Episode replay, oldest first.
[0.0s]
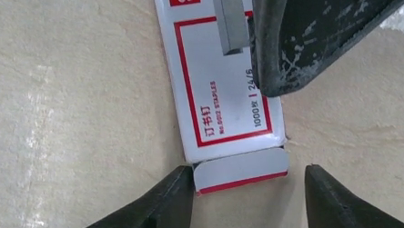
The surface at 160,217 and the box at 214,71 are 6.1 cm apart.
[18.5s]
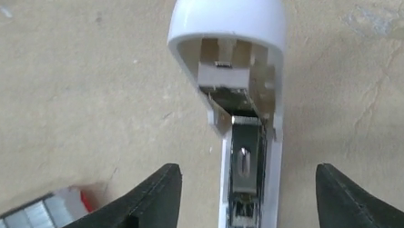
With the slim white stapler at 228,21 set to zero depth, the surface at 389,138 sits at 10.1 cm.
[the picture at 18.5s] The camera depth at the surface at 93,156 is 22.2 cm.
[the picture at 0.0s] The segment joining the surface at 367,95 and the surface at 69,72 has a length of 11.5 cm.
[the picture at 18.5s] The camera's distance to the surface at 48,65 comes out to 22.5 cm.
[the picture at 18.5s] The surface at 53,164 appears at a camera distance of 22.7 cm.
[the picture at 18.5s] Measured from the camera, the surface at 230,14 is 8.7 cm away.
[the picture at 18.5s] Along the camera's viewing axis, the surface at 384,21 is 18.7 cm out.
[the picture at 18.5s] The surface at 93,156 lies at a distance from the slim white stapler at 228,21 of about 15.5 cm.
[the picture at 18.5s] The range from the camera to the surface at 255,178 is 16.9 cm.
